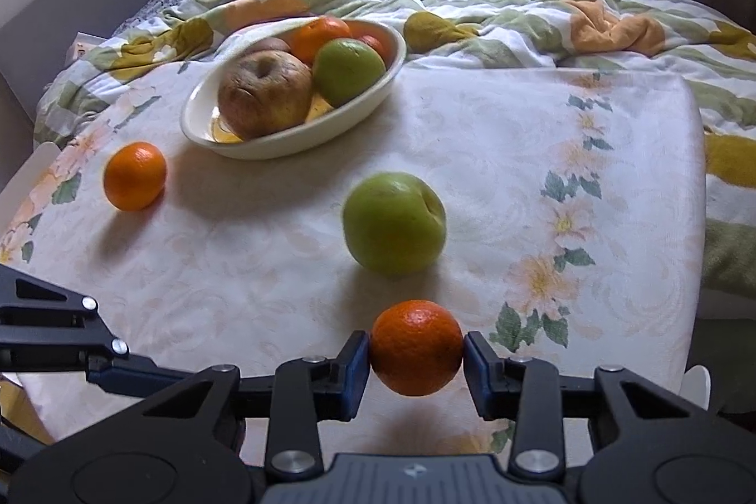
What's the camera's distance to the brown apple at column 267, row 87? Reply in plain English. 0.249 m from the camera.
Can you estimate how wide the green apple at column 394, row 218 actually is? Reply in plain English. I'd put it at 0.049 m.
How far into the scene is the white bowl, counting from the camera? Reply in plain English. Roughly 0.317 m.
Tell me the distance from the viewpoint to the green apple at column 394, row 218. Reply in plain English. Somewhere near 0.187 m.
